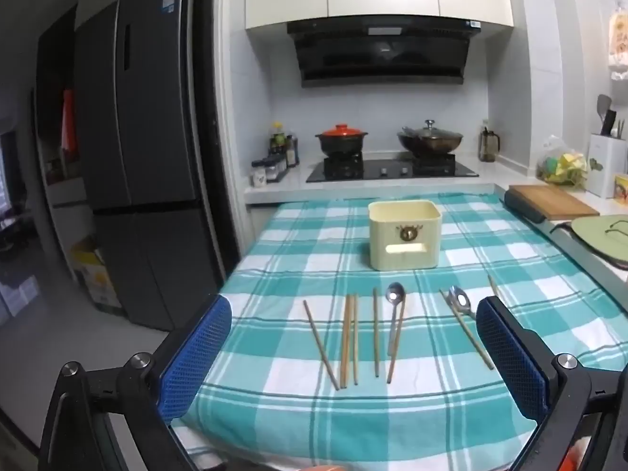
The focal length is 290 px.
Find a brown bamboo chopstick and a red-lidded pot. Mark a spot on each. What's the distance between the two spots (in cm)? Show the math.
Brown bamboo chopstick: at (316, 334), depth ~ 47.0 cm
Red-lidded pot: at (342, 141), depth ~ 129.1 cm
Gap across the image ~ 53.5 cm
Depth gap = 129.1 - 47.0 = 82.1 cm
Straight-line distance = sqrt(gap across the image**2 + depth gap**2) = sqrt(53.5**2 + 82.1**2) = 98.0 cm
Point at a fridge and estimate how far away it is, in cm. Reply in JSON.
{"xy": [158, 245], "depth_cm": 117.0}
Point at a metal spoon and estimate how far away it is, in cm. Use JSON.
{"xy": [395, 293], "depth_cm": 55.3}
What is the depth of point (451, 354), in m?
0.40
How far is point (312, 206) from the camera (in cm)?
108.8
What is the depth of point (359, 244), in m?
0.79
